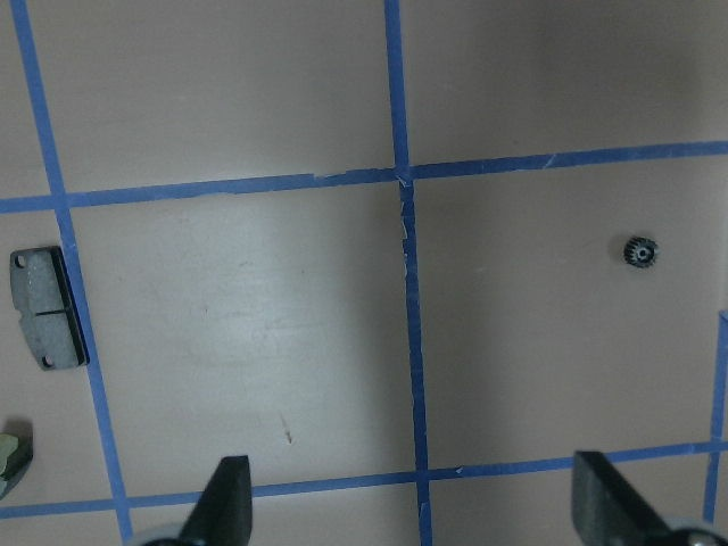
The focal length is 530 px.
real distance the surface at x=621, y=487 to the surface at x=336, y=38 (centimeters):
31.7
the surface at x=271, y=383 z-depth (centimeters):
40.4
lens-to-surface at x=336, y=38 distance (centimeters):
34.9
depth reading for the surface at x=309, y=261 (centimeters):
38.3
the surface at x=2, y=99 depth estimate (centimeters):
34.9
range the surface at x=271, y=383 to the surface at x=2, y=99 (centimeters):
26.8
